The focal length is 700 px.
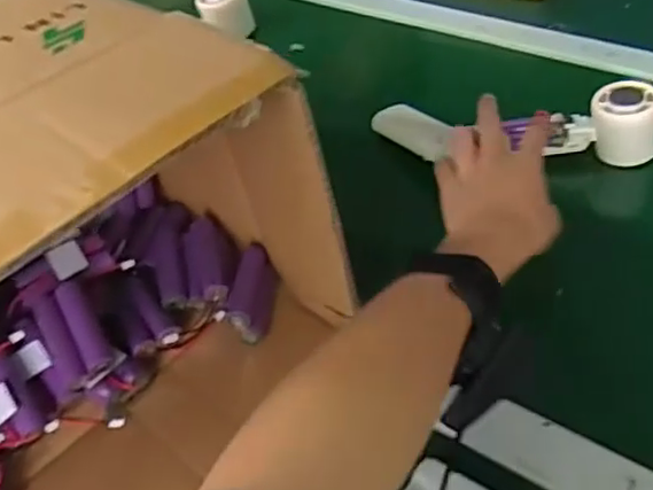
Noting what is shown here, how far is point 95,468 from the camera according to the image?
46.9 cm

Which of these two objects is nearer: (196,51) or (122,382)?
(196,51)

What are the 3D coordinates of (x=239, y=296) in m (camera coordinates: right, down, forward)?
(-0.060, 0.036, 0.498)

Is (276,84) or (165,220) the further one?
(165,220)

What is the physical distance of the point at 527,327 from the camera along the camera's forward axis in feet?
2.03

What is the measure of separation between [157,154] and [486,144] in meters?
0.27

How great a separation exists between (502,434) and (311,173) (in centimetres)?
20.1

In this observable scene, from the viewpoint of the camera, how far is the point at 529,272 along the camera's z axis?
2.083 ft

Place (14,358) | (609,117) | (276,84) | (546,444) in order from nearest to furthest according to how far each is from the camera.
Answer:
1. (276,84)
2. (546,444)
3. (14,358)
4. (609,117)

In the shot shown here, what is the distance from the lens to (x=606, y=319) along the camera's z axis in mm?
586

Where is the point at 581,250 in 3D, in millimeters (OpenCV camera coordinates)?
(230, 5, 612)

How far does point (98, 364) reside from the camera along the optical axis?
1.571 feet

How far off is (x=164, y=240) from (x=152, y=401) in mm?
127

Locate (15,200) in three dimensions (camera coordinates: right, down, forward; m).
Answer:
(-0.128, -0.019, 0.302)

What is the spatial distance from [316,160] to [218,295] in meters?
0.17

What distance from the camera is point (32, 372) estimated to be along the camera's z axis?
48.5cm

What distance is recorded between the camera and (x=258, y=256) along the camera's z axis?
1.749 feet

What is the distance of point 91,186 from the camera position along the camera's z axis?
0.998 ft

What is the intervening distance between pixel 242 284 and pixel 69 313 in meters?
0.12

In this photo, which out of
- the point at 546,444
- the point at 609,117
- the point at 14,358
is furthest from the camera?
the point at 609,117

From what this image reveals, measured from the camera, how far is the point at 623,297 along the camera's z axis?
579 millimetres

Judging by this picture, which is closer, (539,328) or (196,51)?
(196,51)

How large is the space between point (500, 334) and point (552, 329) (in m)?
0.23
